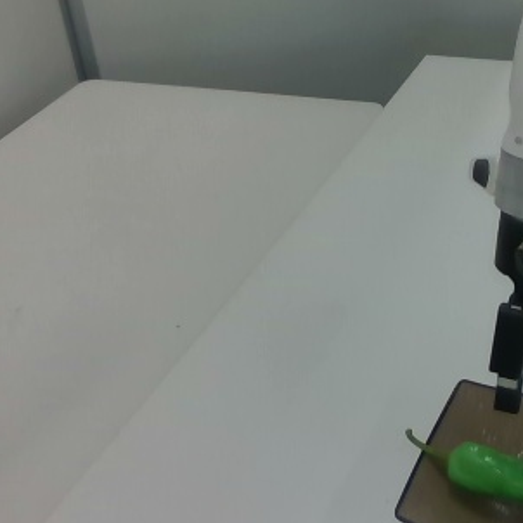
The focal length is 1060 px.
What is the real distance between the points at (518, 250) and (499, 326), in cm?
6.4
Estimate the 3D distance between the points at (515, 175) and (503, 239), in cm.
6.1
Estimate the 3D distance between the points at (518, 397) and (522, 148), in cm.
20.9
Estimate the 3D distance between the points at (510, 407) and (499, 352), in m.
0.057
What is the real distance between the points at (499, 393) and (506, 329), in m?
0.066
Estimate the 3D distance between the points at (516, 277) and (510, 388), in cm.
9.3
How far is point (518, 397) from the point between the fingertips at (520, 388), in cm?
5.3
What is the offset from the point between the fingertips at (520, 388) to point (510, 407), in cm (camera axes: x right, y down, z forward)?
-1.6, 1.4, -5.3
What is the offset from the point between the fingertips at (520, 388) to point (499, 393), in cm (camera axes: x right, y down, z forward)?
-2.5, 0.2, -5.4
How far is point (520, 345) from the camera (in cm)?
84.4
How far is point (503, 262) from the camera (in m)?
0.869
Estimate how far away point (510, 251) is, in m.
0.858
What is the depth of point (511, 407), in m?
0.886
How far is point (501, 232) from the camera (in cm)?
86.8
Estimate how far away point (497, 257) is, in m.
0.876
